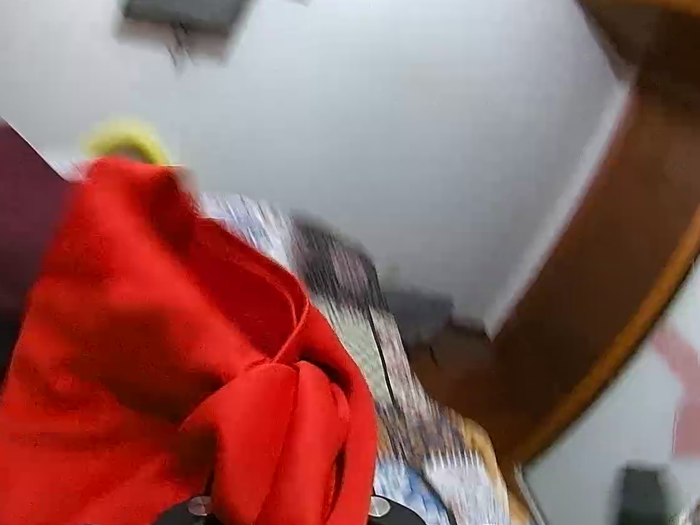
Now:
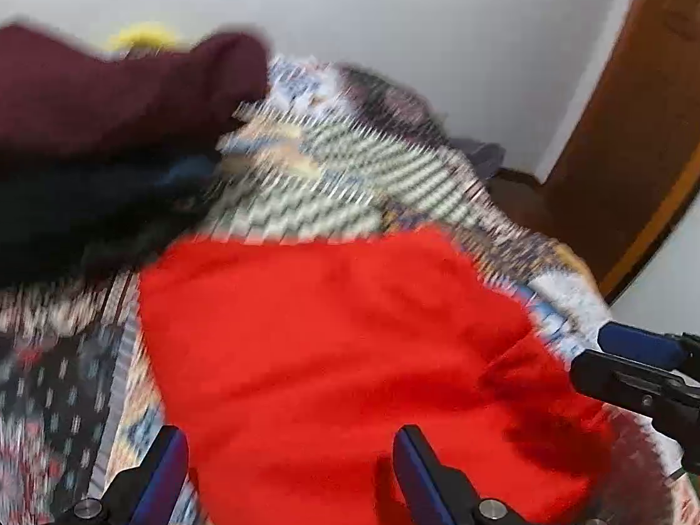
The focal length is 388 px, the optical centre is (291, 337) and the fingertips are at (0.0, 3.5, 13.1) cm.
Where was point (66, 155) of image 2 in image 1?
[8, 308]
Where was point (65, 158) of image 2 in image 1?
[7, 310]
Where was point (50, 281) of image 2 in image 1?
out of view
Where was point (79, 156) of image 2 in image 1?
[18, 311]
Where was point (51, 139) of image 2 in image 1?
out of view
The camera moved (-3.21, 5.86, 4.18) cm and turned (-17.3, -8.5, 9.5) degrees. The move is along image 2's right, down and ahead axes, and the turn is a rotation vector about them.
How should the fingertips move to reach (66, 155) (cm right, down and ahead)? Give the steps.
In image 1: (8, 308)
Lens distortion: too large to triangulate
Depth by eye ~ 18.6 cm
Right of the camera ~ -13.6 cm
Down from the camera ~ -11.0 cm
Offset = (right, down, depth) - fingertips = (-13.6, -11.0, 18.6) - (0.0, 3.5, 13.1) = (-13.6, -14.5, 5.5) cm
If I closed now, would that point be between the fingertips? no
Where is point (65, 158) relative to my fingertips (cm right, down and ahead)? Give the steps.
In image 1: (7, 310)
Lens distortion: too large to triangulate
Depth by eye ~ 18.9 cm
Right of the camera ~ -13.9 cm
Down from the camera ~ -10.9 cm
Offset = (right, down, depth) - fingertips = (-13.9, -10.9, 18.9) - (0.0, 3.5, 13.1) = (-13.9, -14.4, 5.8) cm
If I closed now, would that point be between the fingertips? no
